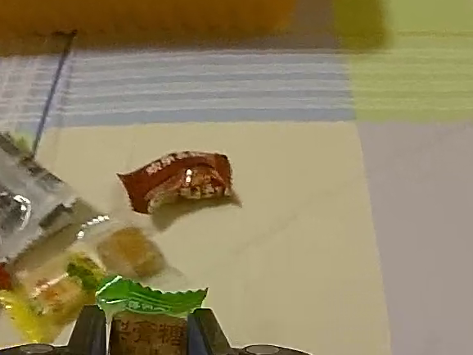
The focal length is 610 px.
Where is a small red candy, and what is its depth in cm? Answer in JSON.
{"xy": [181, 179], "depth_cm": 27.7}
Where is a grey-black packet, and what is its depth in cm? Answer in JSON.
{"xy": [9, 196], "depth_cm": 28.2}
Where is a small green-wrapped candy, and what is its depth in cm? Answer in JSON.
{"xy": [146, 339], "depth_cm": 12.7}
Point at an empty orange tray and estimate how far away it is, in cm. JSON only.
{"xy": [115, 3], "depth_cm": 36.2}
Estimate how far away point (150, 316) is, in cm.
13.0
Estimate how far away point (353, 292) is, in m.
0.24
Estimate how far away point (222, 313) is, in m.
0.25
